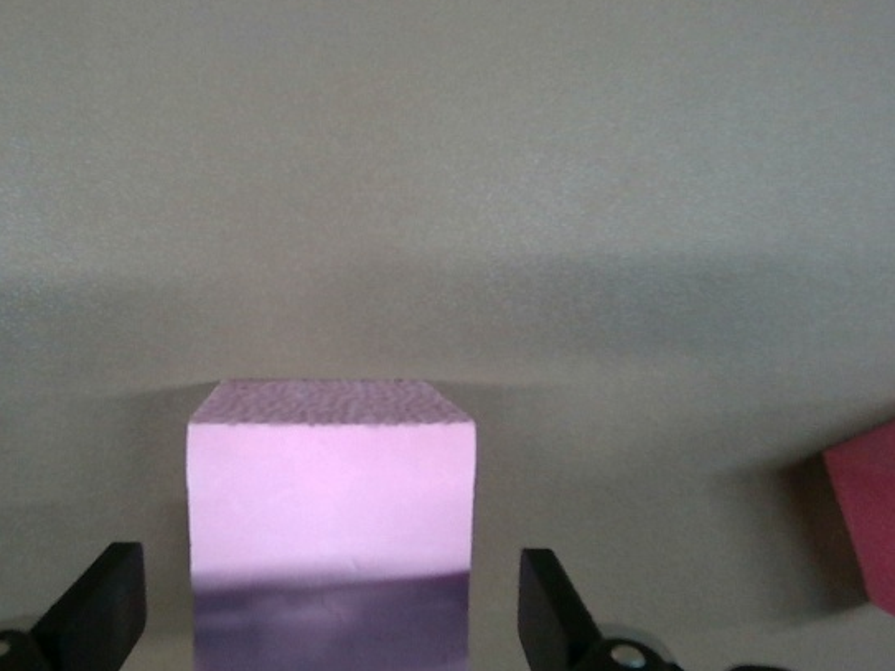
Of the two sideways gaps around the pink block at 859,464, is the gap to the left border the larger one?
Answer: yes
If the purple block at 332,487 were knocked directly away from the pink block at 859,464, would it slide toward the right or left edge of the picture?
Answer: left
